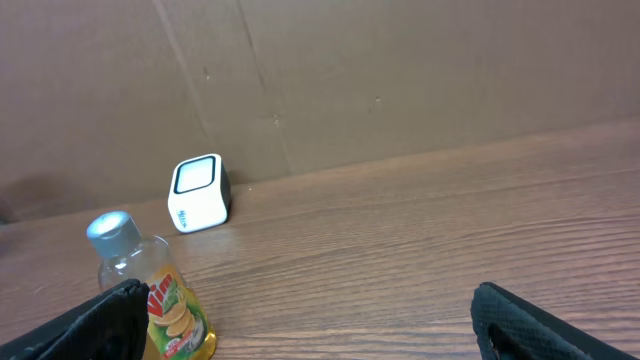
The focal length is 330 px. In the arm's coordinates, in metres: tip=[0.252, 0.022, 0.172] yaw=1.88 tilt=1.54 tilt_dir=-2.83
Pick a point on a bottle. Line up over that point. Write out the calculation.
Bottle: at (136, 256)
Going straight down, the gripper lands: below the picture
Error right in the picture ≈ -0.164 m
Error up in the picture ≈ 0.132 m
Picture right, in the arm's axes = (cos(yaw), sin(yaw)) = (cos(1.88), sin(1.88)) = (-0.304, 0.953)
Picture up, in the arm's axes = (-sin(yaw), cos(yaw)) = (-0.953, -0.304)
Move = error right × picture right + error up × picture up = -0.164 × (-0.304, 0.953) + 0.132 × (-0.953, -0.304) = (-0.076, -0.196) m
Goal = tip + move = (0.252, 0.022) + (-0.076, -0.196) = (0.176, -0.174) m
Length of the move = √((-0.076)² + (-0.196)²) = 0.210 m
Already lined up (within 0.02 m)? 0.210 ≥ 0.02, so no
